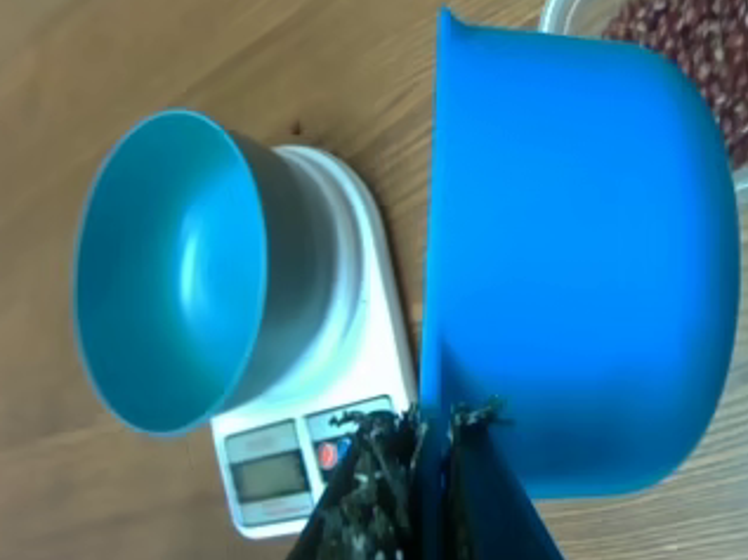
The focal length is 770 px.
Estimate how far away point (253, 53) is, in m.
0.531
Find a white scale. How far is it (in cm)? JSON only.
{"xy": [279, 445], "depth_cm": 44.2}
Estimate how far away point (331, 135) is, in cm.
47.7
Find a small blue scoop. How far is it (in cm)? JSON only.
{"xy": [584, 216], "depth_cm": 10.3}
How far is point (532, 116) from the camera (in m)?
0.107
